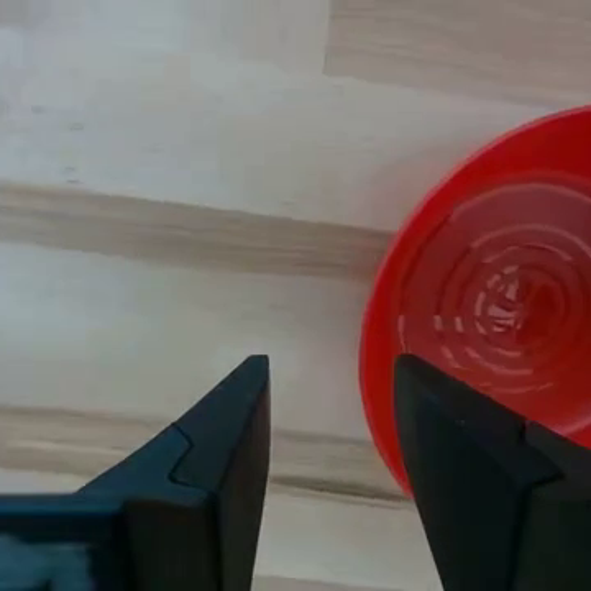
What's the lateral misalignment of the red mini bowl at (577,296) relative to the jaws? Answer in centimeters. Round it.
Right: 8 cm.
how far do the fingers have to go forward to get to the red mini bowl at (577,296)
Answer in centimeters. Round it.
~7 cm.
